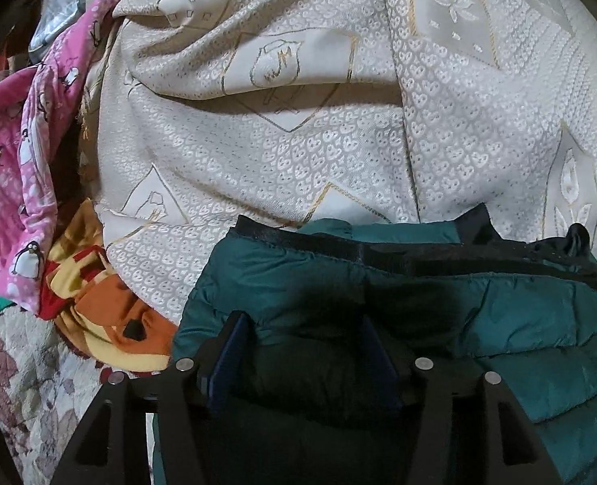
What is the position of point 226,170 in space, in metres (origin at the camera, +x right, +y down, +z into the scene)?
(-0.058, -0.058, 0.189)

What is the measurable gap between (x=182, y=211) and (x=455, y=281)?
0.254 meters

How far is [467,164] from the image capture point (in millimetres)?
141

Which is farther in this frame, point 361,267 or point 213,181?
point 213,181

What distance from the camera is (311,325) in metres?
0.109

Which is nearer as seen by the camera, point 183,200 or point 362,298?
point 362,298

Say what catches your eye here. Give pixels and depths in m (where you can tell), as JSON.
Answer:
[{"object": "teal quilted puffer jacket", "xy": [507, 325]}, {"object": "floral quilt", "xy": [24, 385]}, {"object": "cream patterned cloth", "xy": [306, 144], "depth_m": 0.188}]

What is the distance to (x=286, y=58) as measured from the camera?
0.169 meters

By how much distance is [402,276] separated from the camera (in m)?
0.107

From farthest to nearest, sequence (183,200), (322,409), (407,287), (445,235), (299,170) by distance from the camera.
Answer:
(183,200) > (299,170) > (445,235) > (407,287) > (322,409)

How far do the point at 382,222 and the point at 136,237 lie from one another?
0.733ft

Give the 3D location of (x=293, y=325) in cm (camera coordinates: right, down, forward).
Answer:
(-0.3, 3.8, 11.1)

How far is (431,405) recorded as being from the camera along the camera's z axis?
4.9 cm

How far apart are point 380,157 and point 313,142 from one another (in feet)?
0.175

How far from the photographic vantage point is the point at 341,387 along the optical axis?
9.0 cm

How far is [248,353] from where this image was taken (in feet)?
0.342

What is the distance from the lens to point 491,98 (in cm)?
11.4
